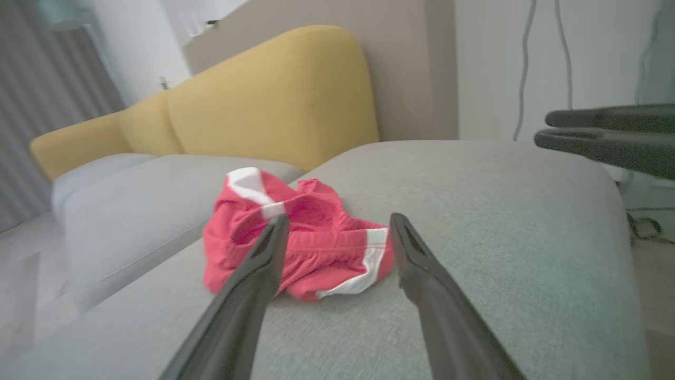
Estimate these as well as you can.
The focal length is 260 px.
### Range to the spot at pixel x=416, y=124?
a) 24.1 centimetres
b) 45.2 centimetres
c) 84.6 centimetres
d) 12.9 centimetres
c

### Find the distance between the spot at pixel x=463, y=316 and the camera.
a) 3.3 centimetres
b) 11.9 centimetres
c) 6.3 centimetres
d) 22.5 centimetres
c

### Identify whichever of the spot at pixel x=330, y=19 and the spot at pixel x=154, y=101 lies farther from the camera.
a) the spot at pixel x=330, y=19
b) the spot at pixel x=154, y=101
b

